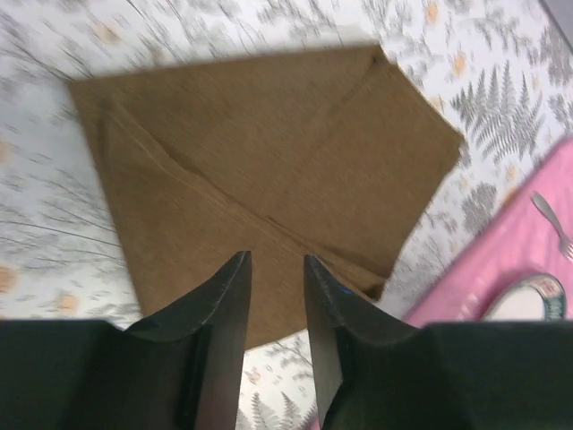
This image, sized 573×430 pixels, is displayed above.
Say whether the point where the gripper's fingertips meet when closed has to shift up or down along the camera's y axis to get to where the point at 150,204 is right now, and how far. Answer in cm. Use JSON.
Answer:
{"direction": "up", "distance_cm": 2.7}

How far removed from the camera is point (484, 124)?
14.57 inches

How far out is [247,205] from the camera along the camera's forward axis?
0.27m

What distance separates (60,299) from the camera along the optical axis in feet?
0.78

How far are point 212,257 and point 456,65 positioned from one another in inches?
11.41

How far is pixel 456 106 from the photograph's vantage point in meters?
0.35

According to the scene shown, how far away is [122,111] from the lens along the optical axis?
22.1cm

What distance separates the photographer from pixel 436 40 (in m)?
0.32

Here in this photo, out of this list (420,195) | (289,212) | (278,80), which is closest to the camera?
(278,80)

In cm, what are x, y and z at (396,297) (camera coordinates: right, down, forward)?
(12.6, 8.6, 37.8)

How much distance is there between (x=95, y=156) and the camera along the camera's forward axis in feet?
0.73

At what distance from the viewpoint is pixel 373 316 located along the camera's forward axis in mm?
82

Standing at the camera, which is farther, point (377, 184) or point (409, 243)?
point (409, 243)

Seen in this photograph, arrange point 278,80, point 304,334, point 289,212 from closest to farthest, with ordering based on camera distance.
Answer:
point 304,334
point 278,80
point 289,212

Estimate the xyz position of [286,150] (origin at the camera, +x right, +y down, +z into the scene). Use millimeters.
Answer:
(6, -53, 278)

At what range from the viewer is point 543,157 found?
0.43m

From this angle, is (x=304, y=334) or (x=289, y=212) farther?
(x=289, y=212)

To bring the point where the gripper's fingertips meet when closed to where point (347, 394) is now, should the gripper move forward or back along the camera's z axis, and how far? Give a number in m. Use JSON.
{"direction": "back", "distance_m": 0.096}

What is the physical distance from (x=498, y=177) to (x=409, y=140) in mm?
152

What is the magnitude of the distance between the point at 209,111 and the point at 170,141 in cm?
3.5

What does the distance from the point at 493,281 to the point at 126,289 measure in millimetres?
423

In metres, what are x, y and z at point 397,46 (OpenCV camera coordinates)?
(0.102, -0.149, 0.301)

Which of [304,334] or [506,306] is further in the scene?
[506,306]

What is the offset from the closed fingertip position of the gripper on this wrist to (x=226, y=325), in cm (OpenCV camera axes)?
(-1.0, 0.4, -7.6)

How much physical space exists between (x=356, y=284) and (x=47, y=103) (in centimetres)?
28.7

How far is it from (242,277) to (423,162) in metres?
0.29

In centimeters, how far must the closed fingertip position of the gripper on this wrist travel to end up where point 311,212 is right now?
15.7
